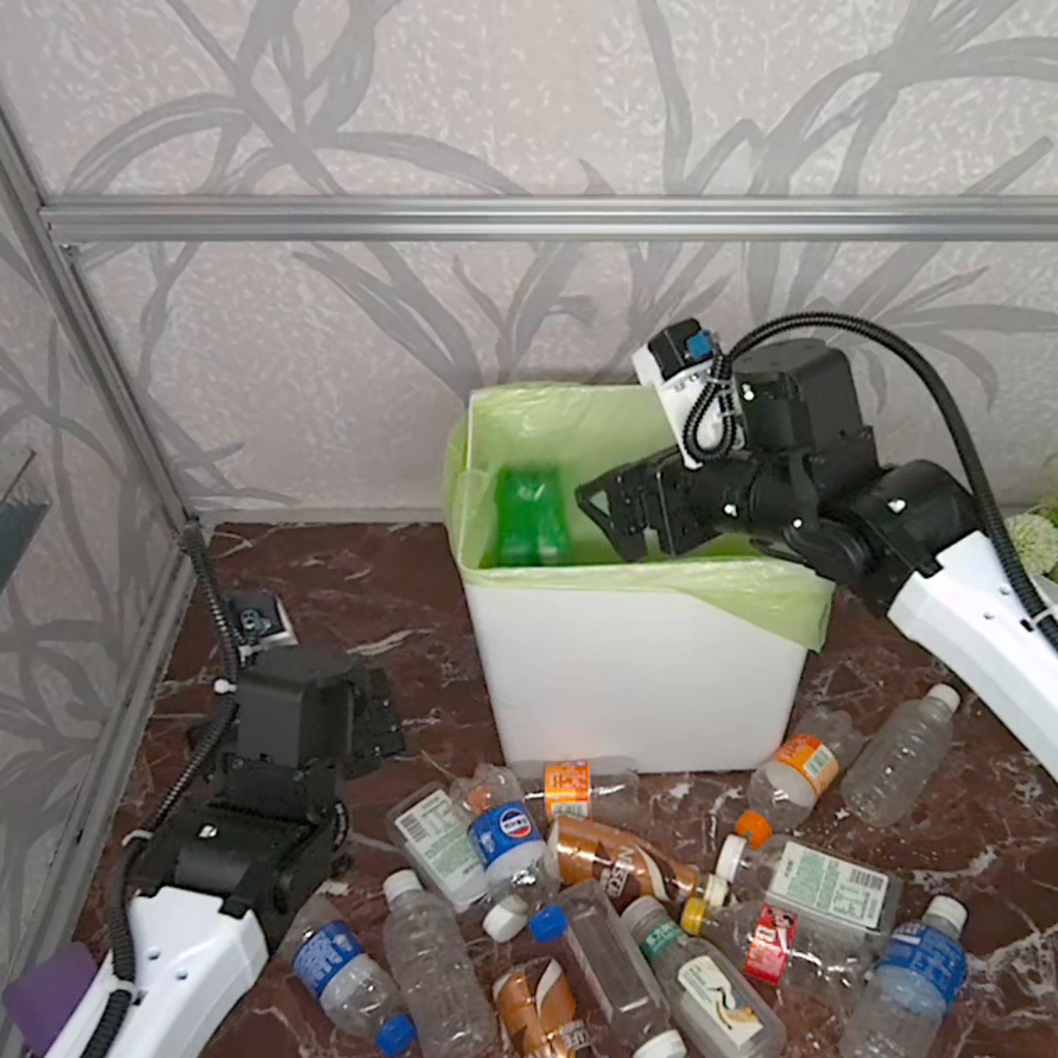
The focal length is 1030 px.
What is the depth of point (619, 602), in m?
0.789
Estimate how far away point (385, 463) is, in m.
1.240
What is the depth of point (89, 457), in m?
1.103
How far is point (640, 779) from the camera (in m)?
0.983
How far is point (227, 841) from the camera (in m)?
0.552
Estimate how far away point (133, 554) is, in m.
1.199
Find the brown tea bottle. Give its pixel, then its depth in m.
(583, 846), 0.898 m
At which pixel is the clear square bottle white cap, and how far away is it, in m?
(619, 968), 0.816 m
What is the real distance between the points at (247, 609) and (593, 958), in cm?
39.7
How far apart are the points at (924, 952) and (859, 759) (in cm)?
20.2
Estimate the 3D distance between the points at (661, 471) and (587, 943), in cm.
40.4
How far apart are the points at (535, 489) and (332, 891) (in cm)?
41.3
